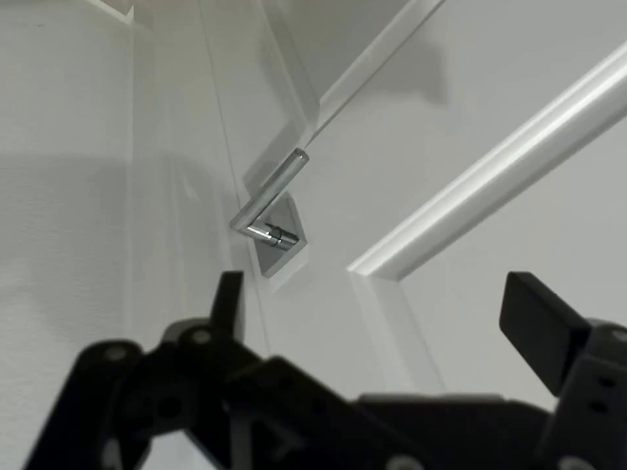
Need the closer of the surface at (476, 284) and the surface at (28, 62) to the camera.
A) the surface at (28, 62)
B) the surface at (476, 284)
B
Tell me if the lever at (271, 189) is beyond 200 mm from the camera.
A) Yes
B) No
A
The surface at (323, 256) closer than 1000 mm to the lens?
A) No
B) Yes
B
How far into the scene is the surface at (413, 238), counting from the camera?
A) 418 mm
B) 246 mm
A
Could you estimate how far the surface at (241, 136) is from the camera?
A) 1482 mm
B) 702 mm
B
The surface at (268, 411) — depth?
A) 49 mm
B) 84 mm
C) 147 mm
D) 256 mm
B
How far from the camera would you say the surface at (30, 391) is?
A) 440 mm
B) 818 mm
A
